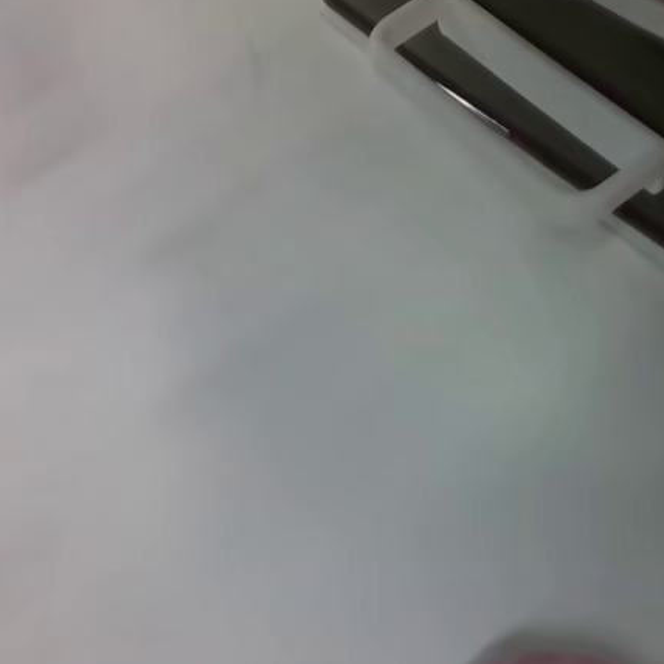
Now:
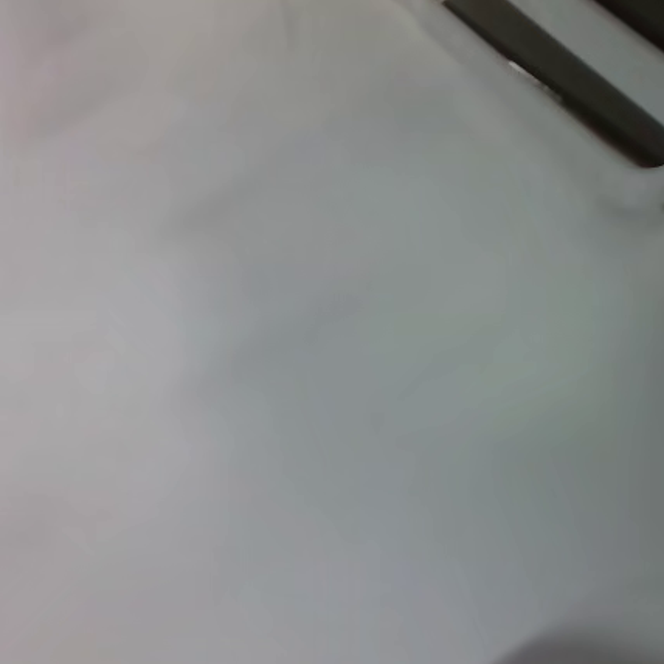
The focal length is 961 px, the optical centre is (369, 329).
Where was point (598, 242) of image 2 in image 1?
[548, 263]
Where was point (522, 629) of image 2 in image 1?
[499, 622]
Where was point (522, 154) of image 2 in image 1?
[474, 186]
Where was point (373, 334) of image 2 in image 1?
[346, 359]
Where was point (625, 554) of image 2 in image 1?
[589, 547]
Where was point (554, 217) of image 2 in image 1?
[507, 242]
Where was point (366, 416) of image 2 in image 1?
[345, 436]
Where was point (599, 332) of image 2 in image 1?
[554, 345]
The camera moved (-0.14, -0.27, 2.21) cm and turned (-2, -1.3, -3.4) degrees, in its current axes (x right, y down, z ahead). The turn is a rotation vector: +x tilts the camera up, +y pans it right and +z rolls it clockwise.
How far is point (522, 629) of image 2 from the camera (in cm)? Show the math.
Same point in image 1: (499, 622)
Lens distortion: small
With the camera's turn undone = (499, 622) rotated by (2, 1.3, 3.4) degrees = (503, 594)
Parallax in y = 594 - 629 = -35 px
Pixels from centre = 594 - 329 = 265 px
Depth = (focal length · move down - pixels from centre · move ahead) / parallax = (961 · (-0.27) - 265 · 2.21) / (-35) = (-259.47 - 585.65) / (-35) = -845.12 / (-35) = 24.1 cm
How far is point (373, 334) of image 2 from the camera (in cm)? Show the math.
Same point in image 1: (346, 359)
Lens distortion: small
With the camera's turn undone = (346, 359) rotated by (2, 1.3, 3.4) degrees = (367, 325)
Parallax in y = 325 - 334 = -9 px, too small to triangulate
Depth ≈ 29.0 cm
